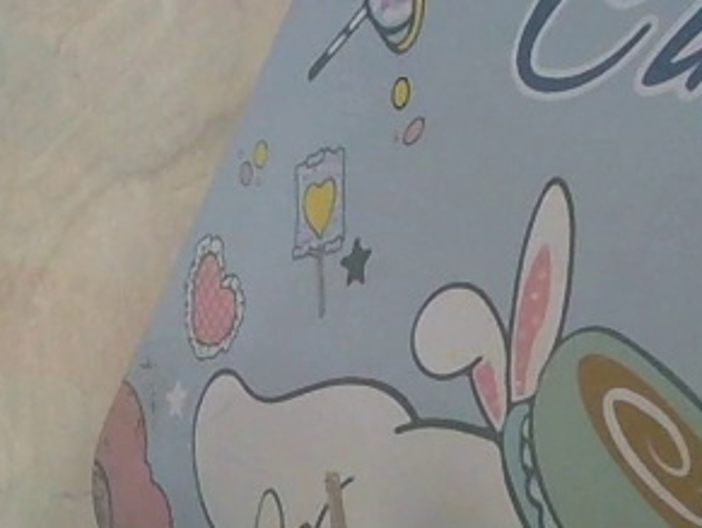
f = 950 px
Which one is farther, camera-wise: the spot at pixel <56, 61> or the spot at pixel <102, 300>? The spot at pixel <56, 61>
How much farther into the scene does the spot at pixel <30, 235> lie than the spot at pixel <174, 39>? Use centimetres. Approximately 8.1 centimeters
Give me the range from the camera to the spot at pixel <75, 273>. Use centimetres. Approximately 38.2 centimeters
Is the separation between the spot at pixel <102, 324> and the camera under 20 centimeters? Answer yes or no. No
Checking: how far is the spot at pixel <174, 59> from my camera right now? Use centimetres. Approximately 34.7 centimeters
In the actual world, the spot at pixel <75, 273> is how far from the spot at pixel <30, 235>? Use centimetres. Approximately 6.2 centimeters
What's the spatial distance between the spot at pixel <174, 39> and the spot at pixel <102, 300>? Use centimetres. Approximately 9.9 centimeters
